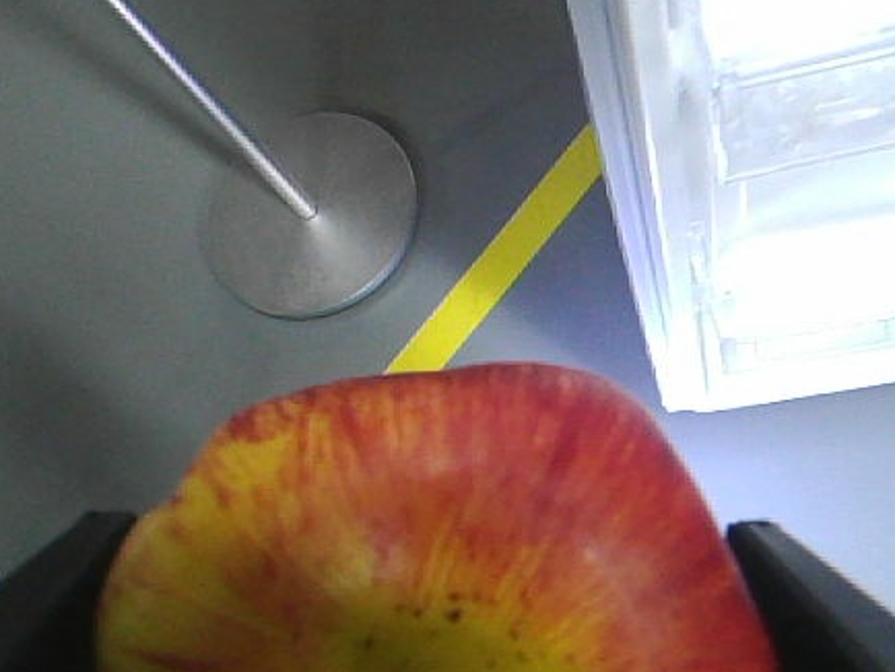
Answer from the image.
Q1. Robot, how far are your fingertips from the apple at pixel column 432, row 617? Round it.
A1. 3 cm from the fingertips.

